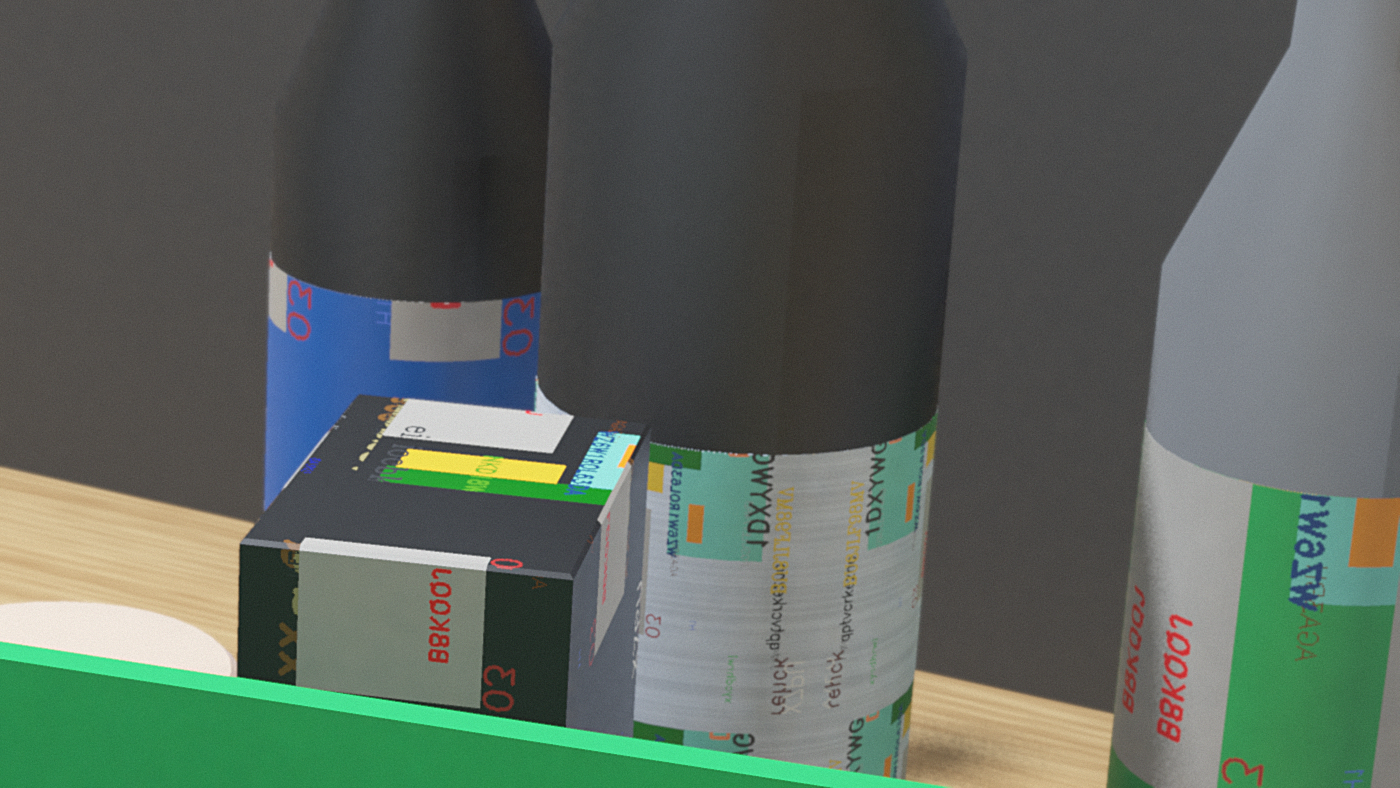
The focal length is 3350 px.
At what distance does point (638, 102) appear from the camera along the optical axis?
2.222 feet

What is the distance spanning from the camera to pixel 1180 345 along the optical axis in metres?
0.719

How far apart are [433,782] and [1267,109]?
28.0cm

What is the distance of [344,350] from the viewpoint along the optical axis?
2.644ft

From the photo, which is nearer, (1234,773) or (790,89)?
(790,89)

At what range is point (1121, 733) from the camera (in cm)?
75.5

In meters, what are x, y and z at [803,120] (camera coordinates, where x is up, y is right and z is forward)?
(0.055, 0.021, 0.671)

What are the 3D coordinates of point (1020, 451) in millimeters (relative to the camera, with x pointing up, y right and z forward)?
(-16, 92, 959)

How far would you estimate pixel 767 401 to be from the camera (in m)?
0.689

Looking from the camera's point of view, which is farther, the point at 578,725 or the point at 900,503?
the point at 900,503

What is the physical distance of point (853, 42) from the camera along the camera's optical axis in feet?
2.211

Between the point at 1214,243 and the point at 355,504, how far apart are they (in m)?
0.209

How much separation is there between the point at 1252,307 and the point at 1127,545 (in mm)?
260

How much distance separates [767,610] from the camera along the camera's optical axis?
703 mm

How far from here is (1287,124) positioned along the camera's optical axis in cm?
70.5

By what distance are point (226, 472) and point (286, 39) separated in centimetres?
14.5

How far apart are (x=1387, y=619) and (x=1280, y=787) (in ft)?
0.144

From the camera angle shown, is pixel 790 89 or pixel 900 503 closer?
pixel 790 89

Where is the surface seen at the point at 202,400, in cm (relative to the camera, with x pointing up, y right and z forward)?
(-0.2, -15.9, 107.0)

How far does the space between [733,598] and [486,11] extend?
17.3 centimetres

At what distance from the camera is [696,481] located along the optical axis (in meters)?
0.695

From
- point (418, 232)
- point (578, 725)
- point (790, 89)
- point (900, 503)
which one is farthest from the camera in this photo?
point (418, 232)

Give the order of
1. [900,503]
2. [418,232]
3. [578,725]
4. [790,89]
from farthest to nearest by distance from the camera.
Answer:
[418,232], [900,503], [790,89], [578,725]
